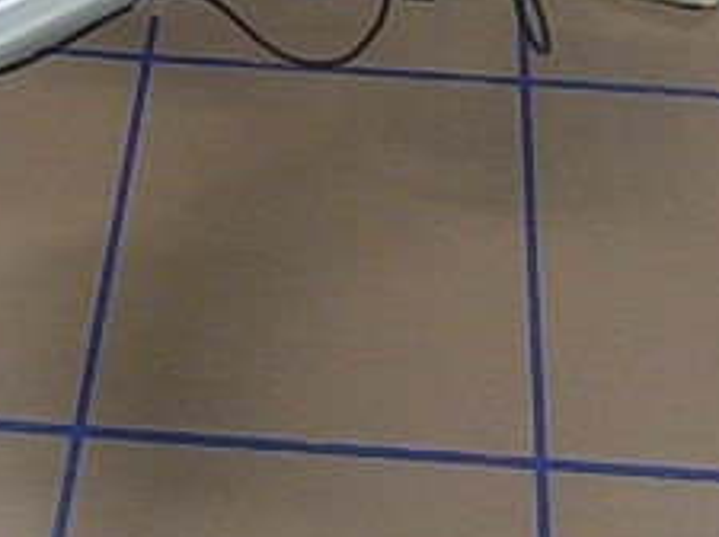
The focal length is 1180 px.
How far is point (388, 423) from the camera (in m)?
1.027
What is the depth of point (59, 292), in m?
1.096
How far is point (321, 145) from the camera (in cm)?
119.1
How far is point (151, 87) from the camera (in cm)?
123.1
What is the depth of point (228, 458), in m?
1.006
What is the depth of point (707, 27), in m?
1.280
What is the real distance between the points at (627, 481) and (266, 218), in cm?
39.8
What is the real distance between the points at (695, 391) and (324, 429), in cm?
33.0
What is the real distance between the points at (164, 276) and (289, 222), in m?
0.129
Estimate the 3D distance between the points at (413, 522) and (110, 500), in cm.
25.4
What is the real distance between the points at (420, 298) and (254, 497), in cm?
23.6
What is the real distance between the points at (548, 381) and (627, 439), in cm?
8.1
